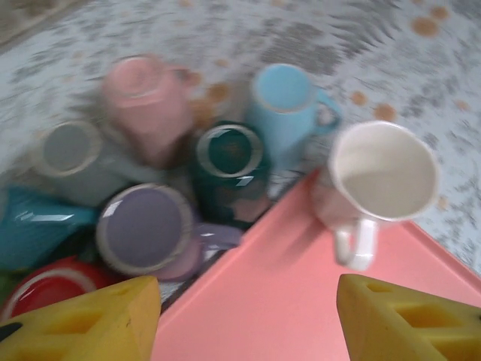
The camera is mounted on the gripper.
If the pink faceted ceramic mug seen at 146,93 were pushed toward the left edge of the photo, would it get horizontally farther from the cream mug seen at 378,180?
yes
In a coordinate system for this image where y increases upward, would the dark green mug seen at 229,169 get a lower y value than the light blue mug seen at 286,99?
yes
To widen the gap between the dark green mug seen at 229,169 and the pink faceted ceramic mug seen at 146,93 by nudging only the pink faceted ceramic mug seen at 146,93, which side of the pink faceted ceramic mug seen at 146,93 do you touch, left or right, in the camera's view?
right
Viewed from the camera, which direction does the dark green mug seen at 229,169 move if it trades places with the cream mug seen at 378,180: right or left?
right
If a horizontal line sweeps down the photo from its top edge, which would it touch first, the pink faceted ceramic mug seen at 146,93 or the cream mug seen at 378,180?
the pink faceted ceramic mug
